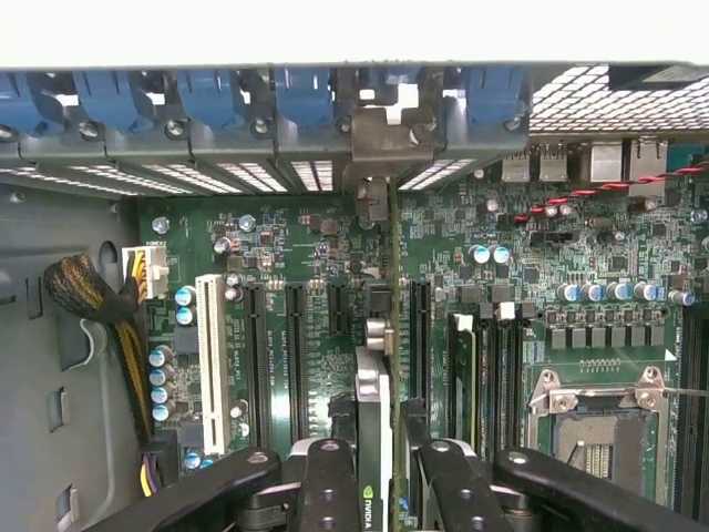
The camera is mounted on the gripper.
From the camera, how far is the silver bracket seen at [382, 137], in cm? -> It's roughly 10.4 cm from the lens.
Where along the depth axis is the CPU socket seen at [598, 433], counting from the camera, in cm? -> I'd say 22.7 cm.
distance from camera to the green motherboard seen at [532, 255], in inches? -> About 8.7 in.
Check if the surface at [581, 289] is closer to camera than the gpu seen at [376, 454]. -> no
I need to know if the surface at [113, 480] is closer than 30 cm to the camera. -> yes
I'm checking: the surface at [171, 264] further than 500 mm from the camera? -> no
